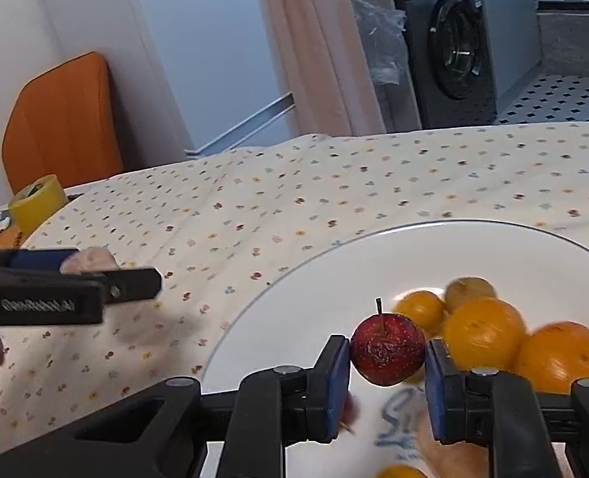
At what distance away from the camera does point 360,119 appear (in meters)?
1.314

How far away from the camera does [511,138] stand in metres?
0.399

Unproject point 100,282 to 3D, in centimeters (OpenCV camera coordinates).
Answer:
(-9.6, 2.1, 22.9)

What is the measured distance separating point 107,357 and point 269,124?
3.154ft

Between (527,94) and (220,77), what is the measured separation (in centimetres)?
172.9

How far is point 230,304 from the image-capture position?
33.0 centimetres

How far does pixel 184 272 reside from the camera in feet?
1.254

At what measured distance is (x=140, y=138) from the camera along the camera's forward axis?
116.0 centimetres

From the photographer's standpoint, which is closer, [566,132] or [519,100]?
[566,132]

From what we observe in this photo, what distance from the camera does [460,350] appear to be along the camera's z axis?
19.9 centimetres

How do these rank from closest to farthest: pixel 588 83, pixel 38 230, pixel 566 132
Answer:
1. pixel 566 132
2. pixel 38 230
3. pixel 588 83

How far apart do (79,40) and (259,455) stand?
4.374 ft

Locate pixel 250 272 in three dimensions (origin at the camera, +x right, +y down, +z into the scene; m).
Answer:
(-0.031, 0.024, 0.351)

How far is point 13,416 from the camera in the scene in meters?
0.300

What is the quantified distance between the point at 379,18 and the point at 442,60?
0.408 m

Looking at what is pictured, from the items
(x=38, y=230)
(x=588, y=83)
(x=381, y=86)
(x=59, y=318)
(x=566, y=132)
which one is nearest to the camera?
(x=59, y=318)

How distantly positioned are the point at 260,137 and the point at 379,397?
3.388 feet

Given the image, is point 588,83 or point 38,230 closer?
point 38,230

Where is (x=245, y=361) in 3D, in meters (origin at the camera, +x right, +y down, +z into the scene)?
(-0.025, 0.060, 0.238)

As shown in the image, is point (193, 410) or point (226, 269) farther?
point (226, 269)

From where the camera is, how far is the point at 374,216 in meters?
0.361

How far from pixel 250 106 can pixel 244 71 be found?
3.39 inches

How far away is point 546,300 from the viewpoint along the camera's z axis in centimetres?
21.4
